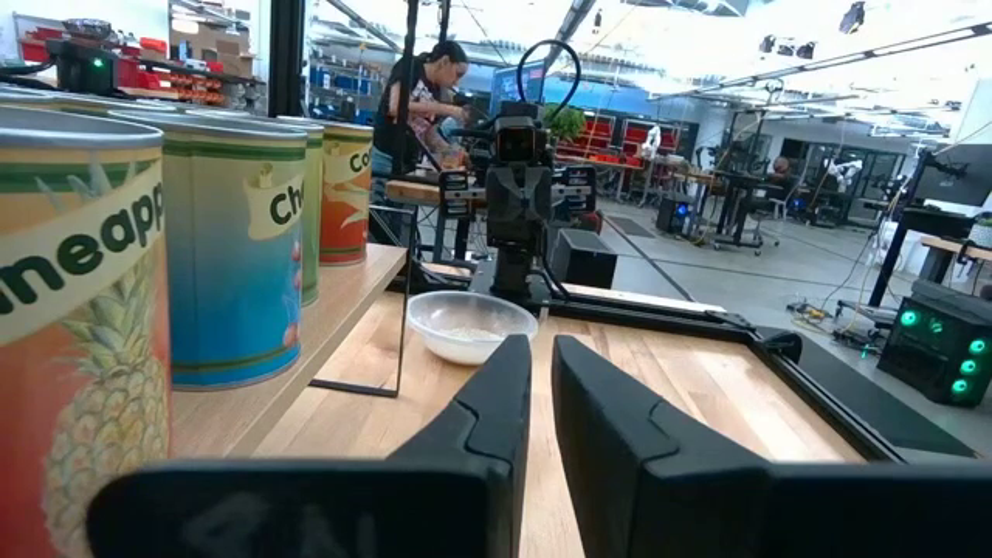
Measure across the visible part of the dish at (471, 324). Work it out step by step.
Actual size ≈ 14.5 cm
Edge pixels: (414, 328), (537, 328)
Size in the image = 537 - 414 = 123 px
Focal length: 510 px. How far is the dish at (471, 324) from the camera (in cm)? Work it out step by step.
Distance = focal length · actual size / size in the image = 510 · 14.5 / 123 = 60.1 cm
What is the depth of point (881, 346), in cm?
365.3
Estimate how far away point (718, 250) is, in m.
5.893
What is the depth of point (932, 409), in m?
2.894
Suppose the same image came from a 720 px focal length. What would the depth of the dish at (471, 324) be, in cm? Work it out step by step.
Distance = focal length · actual size / size in the image = 720 · 14.5 / 123 = 84.9 cm
